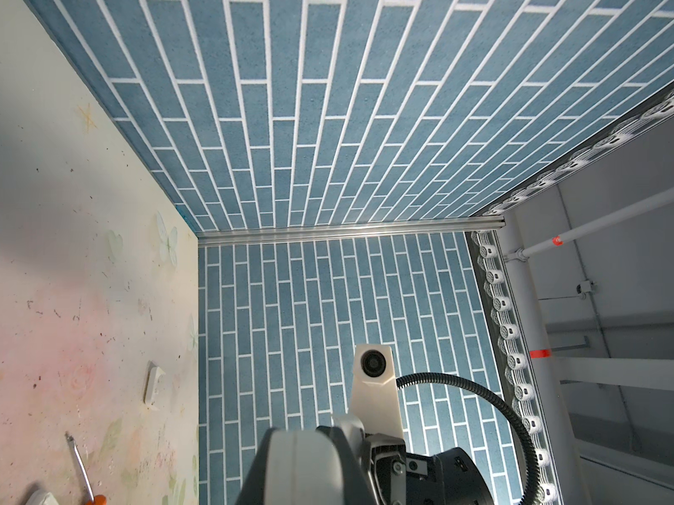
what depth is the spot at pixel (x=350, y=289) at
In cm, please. 85.0 centimetres, roughly.
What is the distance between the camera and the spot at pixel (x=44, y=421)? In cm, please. It's about 20.1 centimetres away.
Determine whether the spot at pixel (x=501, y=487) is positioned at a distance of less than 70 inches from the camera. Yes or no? yes
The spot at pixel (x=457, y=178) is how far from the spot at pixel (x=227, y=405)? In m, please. The distance is about 0.779 metres.
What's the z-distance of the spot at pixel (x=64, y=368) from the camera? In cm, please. Looks like 22.9 centimetres.
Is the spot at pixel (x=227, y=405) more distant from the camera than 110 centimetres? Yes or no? no
